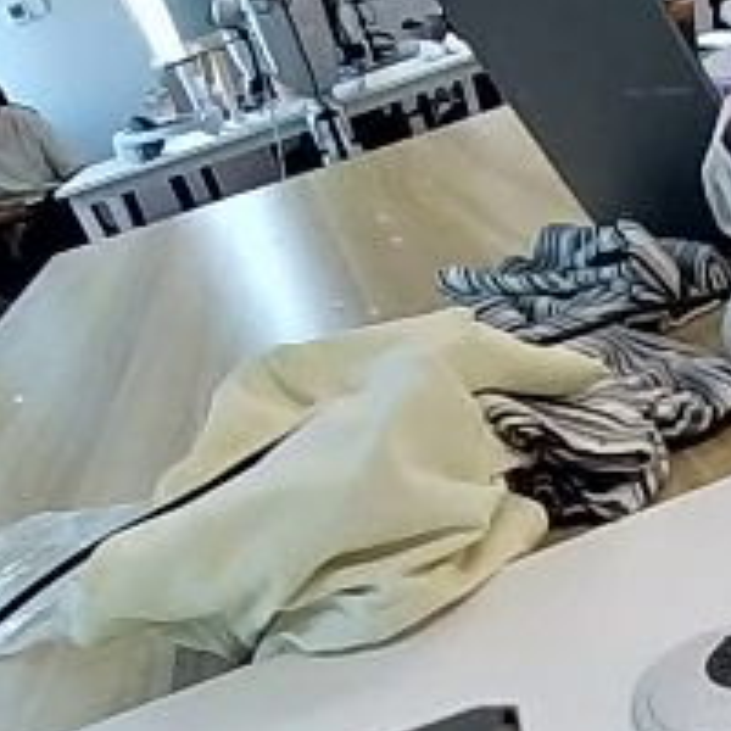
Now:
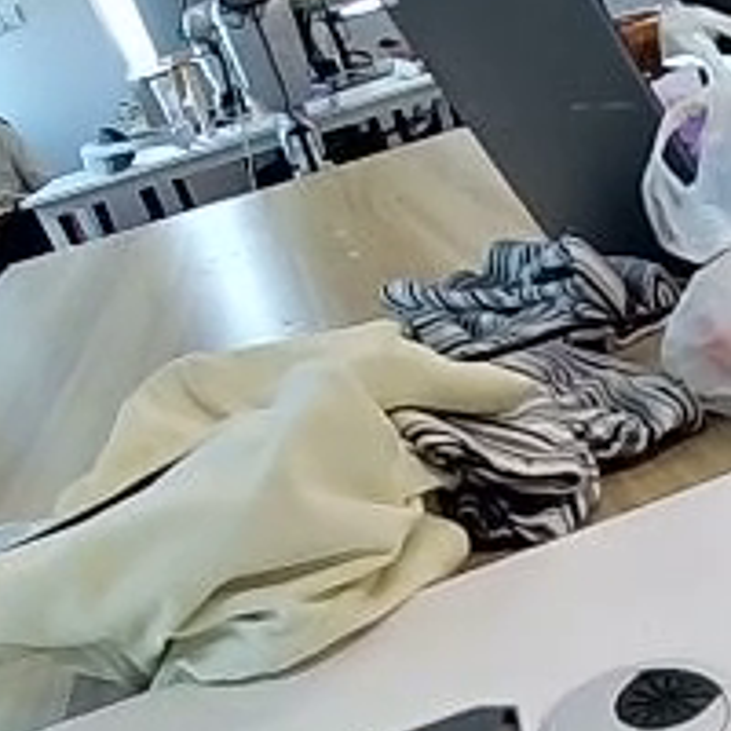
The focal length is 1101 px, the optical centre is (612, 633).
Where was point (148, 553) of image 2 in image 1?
[252, 532]
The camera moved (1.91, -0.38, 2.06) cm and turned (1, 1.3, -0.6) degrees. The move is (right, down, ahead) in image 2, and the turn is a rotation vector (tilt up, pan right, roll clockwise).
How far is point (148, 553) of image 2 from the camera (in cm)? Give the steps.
Match in image 1: (252, 532)
Lens distortion: small
Corrected for the turn = (252, 532) rotated by (-1, -1.3, 0.6) degrees = (226, 547)
Parallax in x = 226 − 148 = 78 px
Pixels from centre = 226 − 612 = -386 px
Depth = (focal length × move right − pixels from centre × move ahead) / parallax = (1101 × 1.91 − (-386) × 2.06) / 78 = (2102.91 − (-795.16)) / 78 = 2898.07 / 78 = 37.2 cm
